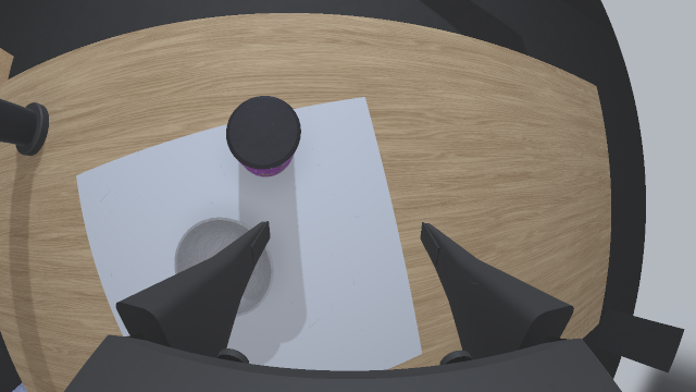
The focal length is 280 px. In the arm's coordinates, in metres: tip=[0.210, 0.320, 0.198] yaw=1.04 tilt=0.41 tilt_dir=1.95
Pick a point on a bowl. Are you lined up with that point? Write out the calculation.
Bowl: pixel (213, 242)
Spot straight below the gripper: (297, 207)
Offset right in the picture ≈ -0.114 m
Offset up in the picture ≈ -0.046 m
Picture right, in the arm's axes = (cos(yaw), sin(yaw)) = (cos(1.04), sin(1.04)) = (0.506, 0.862)
Picture up, in the arm's axes = (-sin(yaw), cos(yaw)) = (-0.862, 0.506)
Move = offset right * picture right + offset up * picture up = -0.114 * (0.506, 0.862) + (-0.046) * (-0.862, 0.506) = (-0.018, -0.122) m
Target = tip + move = (0.210, 0.320) + (-0.018, -0.122) = (0.192, 0.198) m
Length of the move = sqrt((-0.018)^2 + (-0.122)^2) = 0.123 m
Lined up (within 0.02 m)? 0.123 >= 0.02, so no
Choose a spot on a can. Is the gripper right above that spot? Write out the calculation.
Can: pixel (263, 135)
Spot straight below the gripper: (297, 207)
Offset right in the picture ≈ -0.043 m
Offset up in the picture ≈ 0.072 m
Picture right, in the arm's axes = (cos(yaw), sin(yaw)) = (cos(1.04), sin(1.04)) = (0.506, 0.862)
Picture up, in the arm's axes = (-sin(yaw), cos(yaw)) = (-0.862, 0.506)
Move = offset right * picture right + offset up * picture up = -0.043 * (0.506, 0.862) + 0.072 * (-0.862, 0.506) = (-0.084, -0.001) m
Target = tip + move = (0.210, 0.320) + (-0.084, -0.001) = (0.126, 0.319) m
Length of the move = sqrt((-0.084)^2 + (-0.001)^2) = 0.084 m
Lined up (within 0.02 m)? 0.084 >= 0.02, so no
